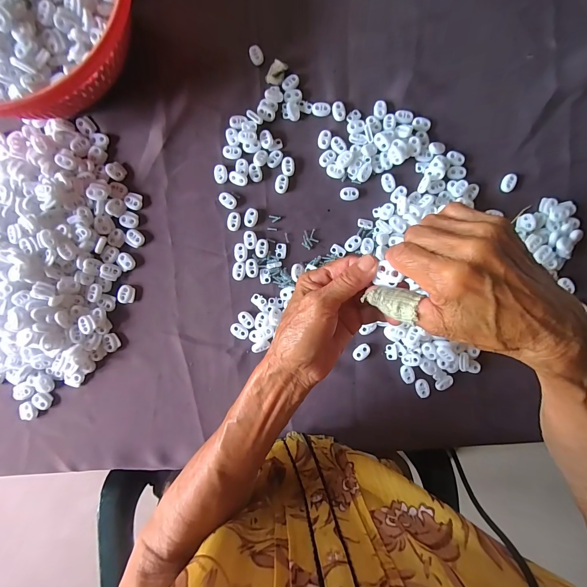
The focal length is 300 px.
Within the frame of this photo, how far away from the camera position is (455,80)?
379 millimetres

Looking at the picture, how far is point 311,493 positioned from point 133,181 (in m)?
0.406

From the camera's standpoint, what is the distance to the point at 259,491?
30.6 cm

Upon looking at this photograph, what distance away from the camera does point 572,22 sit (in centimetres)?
37.7

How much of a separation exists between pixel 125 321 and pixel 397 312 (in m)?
0.321

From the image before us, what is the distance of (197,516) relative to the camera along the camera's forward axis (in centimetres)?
25.3

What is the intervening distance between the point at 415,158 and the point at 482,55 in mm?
157

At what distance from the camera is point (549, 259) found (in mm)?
365

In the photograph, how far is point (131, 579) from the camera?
0.772 ft

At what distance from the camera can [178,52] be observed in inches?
14.45

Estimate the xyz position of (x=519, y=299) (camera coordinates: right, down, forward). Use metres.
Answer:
(0.127, 0.003, 0.171)

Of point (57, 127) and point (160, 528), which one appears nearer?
point (160, 528)

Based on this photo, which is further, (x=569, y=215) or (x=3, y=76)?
(x=569, y=215)

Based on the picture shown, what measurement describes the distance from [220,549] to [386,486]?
0.158 metres

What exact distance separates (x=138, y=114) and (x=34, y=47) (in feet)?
0.331

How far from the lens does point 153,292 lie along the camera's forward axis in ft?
1.228

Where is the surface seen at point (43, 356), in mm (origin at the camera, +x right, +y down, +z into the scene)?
(-288, 73, 351)

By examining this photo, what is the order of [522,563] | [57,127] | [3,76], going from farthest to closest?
[57,127], [3,76], [522,563]

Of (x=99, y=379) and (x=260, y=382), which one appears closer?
(x=260, y=382)

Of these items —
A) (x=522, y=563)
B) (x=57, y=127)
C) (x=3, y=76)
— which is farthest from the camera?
(x=57, y=127)

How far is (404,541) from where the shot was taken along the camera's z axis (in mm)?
240

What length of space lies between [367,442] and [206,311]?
254 millimetres

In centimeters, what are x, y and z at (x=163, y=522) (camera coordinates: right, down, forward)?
(-11.0, 19.4, 25.7)
